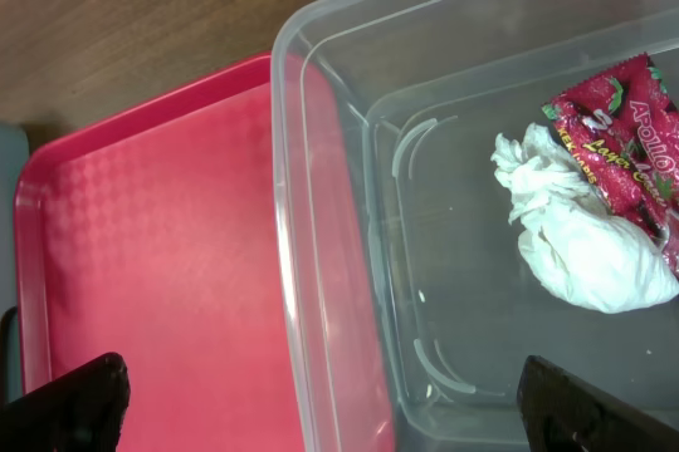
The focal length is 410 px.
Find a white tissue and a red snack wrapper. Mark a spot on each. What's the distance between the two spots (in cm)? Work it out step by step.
White tissue: at (591, 255), depth ≈ 15.8 cm
Red snack wrapper: at (638, 151), depth ≈ 17.4 cm
Gap across the image ≈ 5.4 cm
Depth gap = 17.4 - 15.8 = 1.6 cm
Straight-line distance = sqrt(gap across the image^2 + depth gap^2) = sqrt(5.4^2 + 1.6^2) = 5.6 cm
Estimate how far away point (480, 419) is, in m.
0.20
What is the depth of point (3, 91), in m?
0.39
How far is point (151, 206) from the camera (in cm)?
30.1
